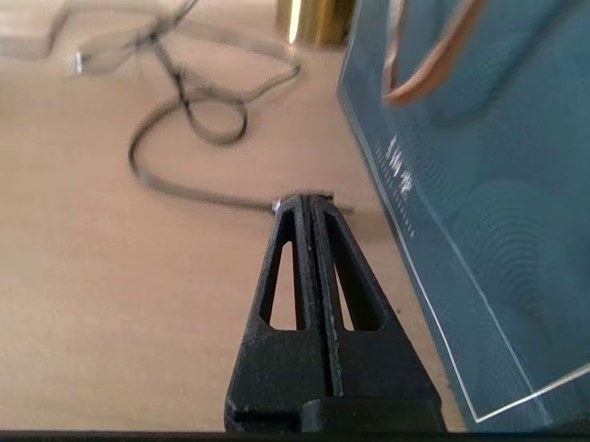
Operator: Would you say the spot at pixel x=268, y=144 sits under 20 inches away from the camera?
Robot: Yes
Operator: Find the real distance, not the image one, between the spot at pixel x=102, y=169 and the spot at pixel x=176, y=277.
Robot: 4.8 inches
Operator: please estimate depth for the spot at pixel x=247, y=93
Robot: 15.2 inches
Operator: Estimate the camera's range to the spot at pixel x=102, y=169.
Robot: 12.2 inches
